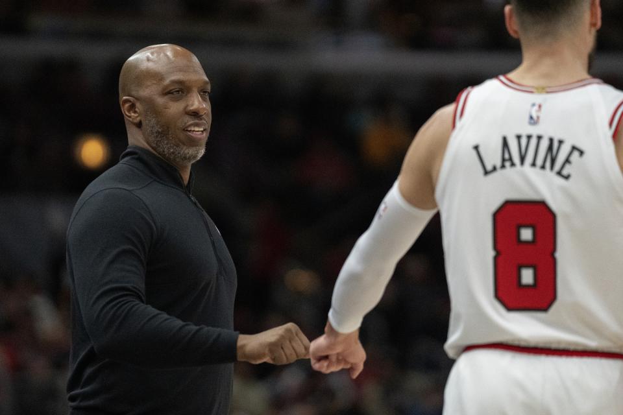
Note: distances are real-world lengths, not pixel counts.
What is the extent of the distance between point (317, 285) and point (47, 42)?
27.3 ft

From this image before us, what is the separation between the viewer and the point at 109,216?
7.40 meters

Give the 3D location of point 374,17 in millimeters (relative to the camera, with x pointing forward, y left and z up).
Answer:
(37875, -1174, 3523)

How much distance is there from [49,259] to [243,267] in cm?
280

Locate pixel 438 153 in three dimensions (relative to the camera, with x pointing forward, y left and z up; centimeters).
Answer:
(713, -44, 19)

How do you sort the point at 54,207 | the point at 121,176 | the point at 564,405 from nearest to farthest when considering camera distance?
the point at 564,405 < the point at 121,176 < the point at 54,207

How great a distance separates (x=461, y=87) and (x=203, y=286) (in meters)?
28.1

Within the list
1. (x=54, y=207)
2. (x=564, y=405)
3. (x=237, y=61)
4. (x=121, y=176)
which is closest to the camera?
(x=564, y=405)

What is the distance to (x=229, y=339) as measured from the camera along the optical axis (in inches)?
277

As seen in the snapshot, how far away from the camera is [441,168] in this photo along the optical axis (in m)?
7.07

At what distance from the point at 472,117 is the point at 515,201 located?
38 centimetres

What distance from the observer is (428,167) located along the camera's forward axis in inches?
285

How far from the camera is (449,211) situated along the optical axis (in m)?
7.06

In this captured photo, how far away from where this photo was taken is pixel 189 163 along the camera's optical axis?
8.38 metres

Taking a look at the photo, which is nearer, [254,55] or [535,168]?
[535,168]

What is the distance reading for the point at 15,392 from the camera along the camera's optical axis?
19.5 metres

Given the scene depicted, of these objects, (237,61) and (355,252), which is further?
(237,61)

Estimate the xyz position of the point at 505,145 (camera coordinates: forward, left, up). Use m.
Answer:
(6.87, -0.65, 0.21)

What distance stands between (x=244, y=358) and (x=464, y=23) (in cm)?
3093

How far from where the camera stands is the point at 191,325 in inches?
279

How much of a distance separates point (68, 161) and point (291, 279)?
13.1ft

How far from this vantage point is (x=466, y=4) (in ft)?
125

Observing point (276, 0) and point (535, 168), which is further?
point (276, 0)
